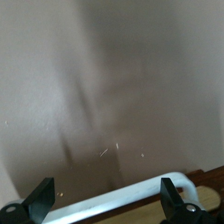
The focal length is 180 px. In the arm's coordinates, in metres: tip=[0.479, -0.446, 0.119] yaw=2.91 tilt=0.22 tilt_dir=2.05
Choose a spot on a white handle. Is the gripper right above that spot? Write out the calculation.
White handle: pixel (122, 198)
Going straight down, the gripper lands at: (100, 133)
Error right in the picture: about 0.012 m
Error up in the picture: about -0.012 m
Picture right, in the arm's axes = (cos(yaw), sin(yaw)) = (cos(2.91), sin(2.91)) = (-0.973, 0.230)
Picture up, in the arm's axes = (-sin(yaw), cos(yaw)) = (-0.230, -0.973)
Move = error right * picture right + error up * picture up = 0.012 * (-0.973, 0.230) + (-0.012) * (-0.230, -0.973) = (-0.009, 0.014) m
Goal = tip + move = (0.479, -0.446) + (-0.009, 0.014) = (0.470, -0.432) m
Distance to move = sqrt((-0.009)^2 + 0.014^2) = 0.017 m
Lined up (within 0.02 m)? 0.017 < 0.02, so yes
